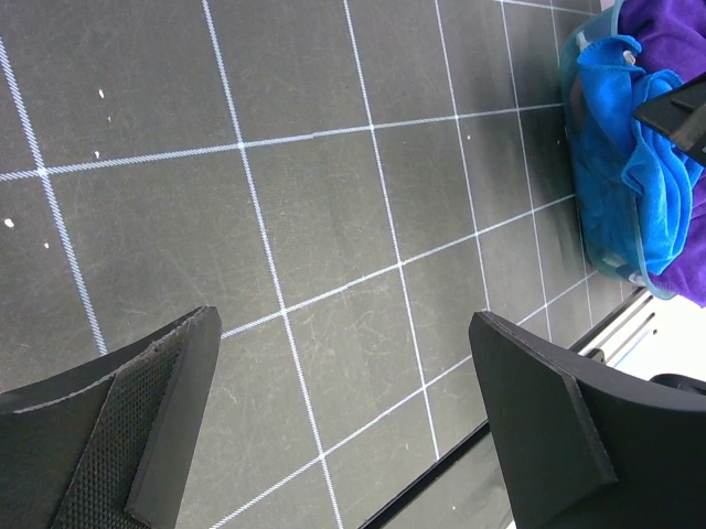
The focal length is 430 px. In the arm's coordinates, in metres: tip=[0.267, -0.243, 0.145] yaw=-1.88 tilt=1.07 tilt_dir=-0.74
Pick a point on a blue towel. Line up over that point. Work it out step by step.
Blue towel: at (623, 160)
Going straight down, the gripper lands at: (208, 307)
Error right in the image ~ 0.390 m
Error up in the image ~ 0.140 m
Image right, in the arm's axes = (cos(yaw), sin(yaw)) = (cos(-1.88), sin(-1.88)) = (-0.304, -0.953)
Image up, in the arm's axes = (-sin(yaw), cos(yaw)) = (0.953, -0.304)
Move = error right * image right + error up * image up = 0.390 * (-0.304, -0.953) + 0.140 * (0.953, -0.304) = (0.015, -0.414) m
Target = tip + move = (0.267, -0.243) + (0.015, -0.414) = (0.282, -0.657) m
Length of the move = sqrt(0.015**2 + (-0.414)**2) = 0.414 m
Lined up before the move (within 0.02 m)? 0.414 >= 0.02, so no
